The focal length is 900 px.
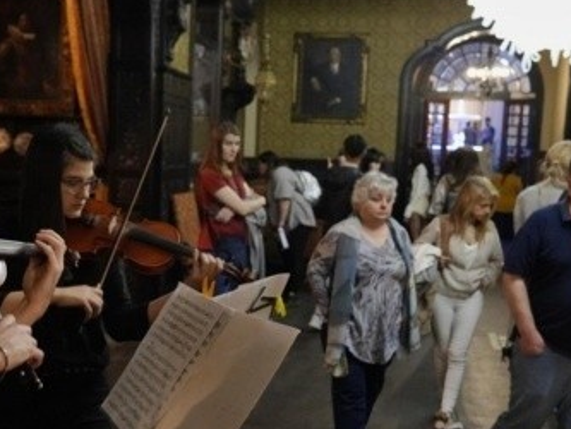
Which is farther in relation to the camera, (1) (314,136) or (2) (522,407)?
(1) (314,136)

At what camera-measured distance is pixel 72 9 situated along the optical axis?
6.27 metres

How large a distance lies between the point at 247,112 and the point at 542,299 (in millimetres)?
10335

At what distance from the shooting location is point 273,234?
28.6ft

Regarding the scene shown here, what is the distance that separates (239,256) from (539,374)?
284 cm

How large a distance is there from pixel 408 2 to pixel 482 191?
30.8ft

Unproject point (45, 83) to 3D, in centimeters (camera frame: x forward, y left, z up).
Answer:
(635, 171, 93)

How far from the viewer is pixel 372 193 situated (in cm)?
422

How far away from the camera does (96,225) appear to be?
8.95ft

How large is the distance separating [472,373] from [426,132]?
8.33m

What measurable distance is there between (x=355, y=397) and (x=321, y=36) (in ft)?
33.3

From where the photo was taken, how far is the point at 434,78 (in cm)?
1596

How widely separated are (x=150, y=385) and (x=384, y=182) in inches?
93.2

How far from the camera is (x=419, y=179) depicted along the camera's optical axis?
10.2m

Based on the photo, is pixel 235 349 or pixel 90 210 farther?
pixel 90 210

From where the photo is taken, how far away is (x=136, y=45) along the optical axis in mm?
6893

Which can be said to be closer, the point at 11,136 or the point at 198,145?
the point at 11,136

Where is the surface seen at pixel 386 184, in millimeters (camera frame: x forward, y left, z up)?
(4253, -455, 133)

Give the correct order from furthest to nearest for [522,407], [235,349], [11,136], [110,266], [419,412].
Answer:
[11,136], [419,412], [522,407], [110,266], [235,349]

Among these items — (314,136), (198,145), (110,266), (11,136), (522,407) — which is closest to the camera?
(110,266)

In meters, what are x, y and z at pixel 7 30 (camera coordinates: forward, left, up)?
(6.31, 1.96, 1.31)

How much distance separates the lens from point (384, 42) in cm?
1386

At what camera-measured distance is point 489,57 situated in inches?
598
